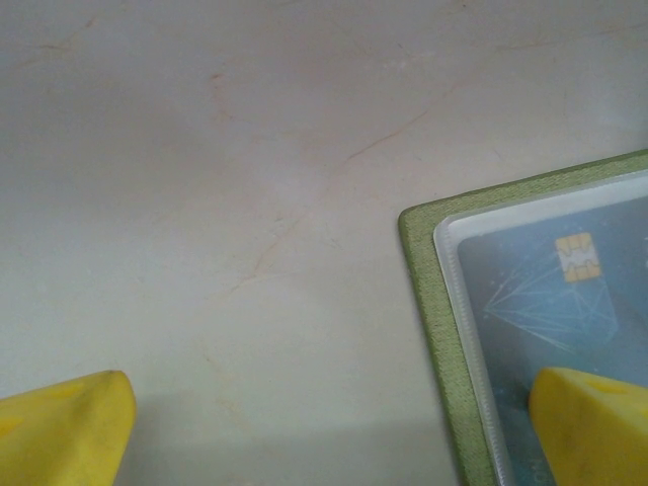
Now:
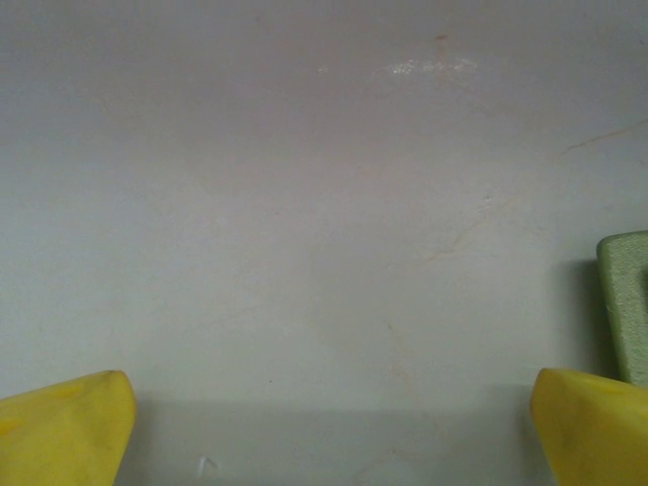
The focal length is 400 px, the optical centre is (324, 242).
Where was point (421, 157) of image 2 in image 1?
[213, 192]
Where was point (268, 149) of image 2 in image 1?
[76, 211]
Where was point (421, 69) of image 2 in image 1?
[201, 110]
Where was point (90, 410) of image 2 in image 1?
on the gripper
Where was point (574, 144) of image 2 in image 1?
[353, 152]
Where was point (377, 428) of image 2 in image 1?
[212, 458]
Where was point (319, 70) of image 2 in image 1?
[110, 129]
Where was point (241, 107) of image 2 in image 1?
[46, 177]
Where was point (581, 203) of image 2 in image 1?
[369, 207]
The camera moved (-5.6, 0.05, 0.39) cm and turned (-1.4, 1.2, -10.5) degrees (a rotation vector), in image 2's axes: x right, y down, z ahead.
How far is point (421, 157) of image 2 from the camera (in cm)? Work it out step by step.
Match in image 1: (213, 192)
Lens distortion: small
Corrected for the turn = (213, 192) rotated by (1.4, -1.2, 10.5) degrees = (216, 161)
Parallax in x = 216 - 421 = -205 px
Pixels from centre = 216 - 324 = -108 px
Depth = (focal length · move right - pixels from centre · move ahead) / parallax = (400 · (-5.6) - (-108) · 0.39) / (-205) = (-2240 - (-42.12)) / (-205) = -2197.88 / (-205) = 10.7 cm
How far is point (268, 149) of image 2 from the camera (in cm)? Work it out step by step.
Match in image 1: (76, 211)
Lens distortion: small
Corrected for the turn = (76, 211) rotated by (1.4, -1.2, 10.5) degrees = (74, 154)
Parallax in x = 74 - 268 = -194 px
Pixels from centre = 74 - 324 = -250 px
Depth = (focal length · move right - pixels from centre · move ahead) / parallax = (400 · (-5.6) - (-250) · 0.39) / (-194) = (-2240 - (-97.5)) / (-194) = -2142.5 / (-194) = 11.0 cm
